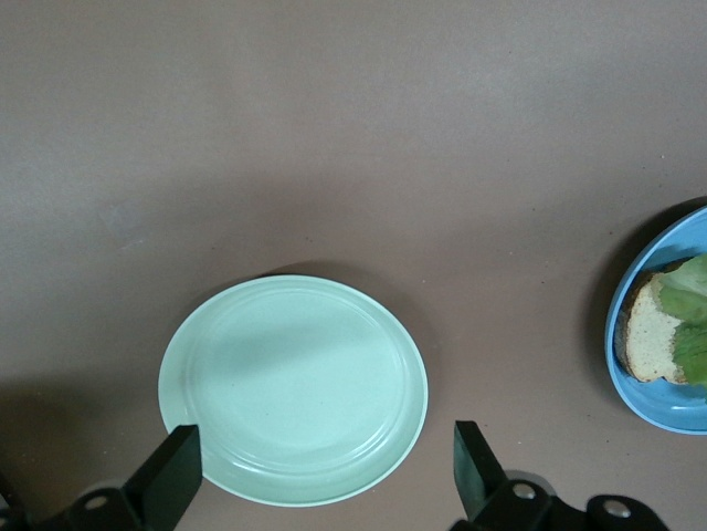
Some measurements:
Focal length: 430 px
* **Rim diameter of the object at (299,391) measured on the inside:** 189 millimetres
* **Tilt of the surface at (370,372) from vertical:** 83°
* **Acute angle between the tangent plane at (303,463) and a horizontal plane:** 18°
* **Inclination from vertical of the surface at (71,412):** 90°
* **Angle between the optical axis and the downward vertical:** 17°
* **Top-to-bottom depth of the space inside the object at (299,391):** 22 millimetres
